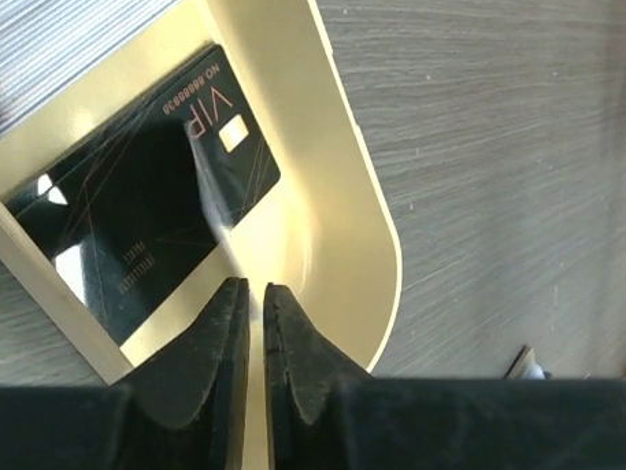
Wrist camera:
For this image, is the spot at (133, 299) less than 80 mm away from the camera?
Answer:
no
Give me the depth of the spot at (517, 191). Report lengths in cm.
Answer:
approximately 38.9 cm
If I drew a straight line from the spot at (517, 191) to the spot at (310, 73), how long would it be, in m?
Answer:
approximately 0.249 m
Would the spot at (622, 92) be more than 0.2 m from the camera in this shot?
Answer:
yes
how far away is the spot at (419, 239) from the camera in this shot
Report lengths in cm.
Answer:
approximately 31.1 cm
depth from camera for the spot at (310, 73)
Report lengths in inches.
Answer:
approximately 7.0 in
